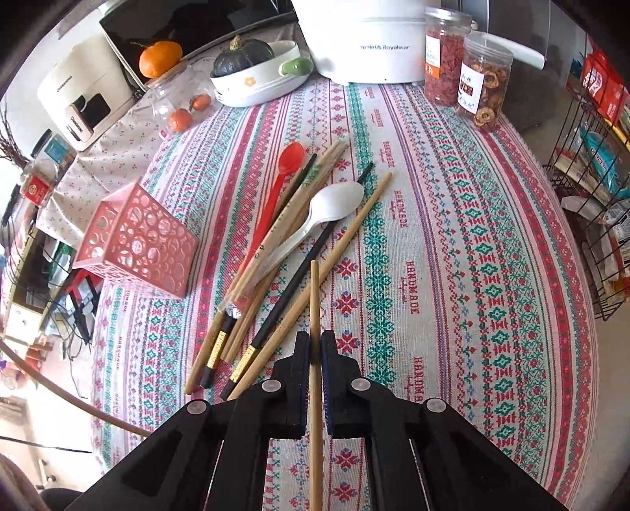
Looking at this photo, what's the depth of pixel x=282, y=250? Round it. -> 0.19 meters
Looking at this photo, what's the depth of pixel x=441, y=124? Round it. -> 0.22 meters
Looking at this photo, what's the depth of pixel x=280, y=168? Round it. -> 0.23 meters
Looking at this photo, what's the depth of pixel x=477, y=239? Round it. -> 0.16 meters
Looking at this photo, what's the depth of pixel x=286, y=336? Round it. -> 0.17 meters
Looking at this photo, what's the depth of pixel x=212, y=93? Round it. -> 0.33 meters
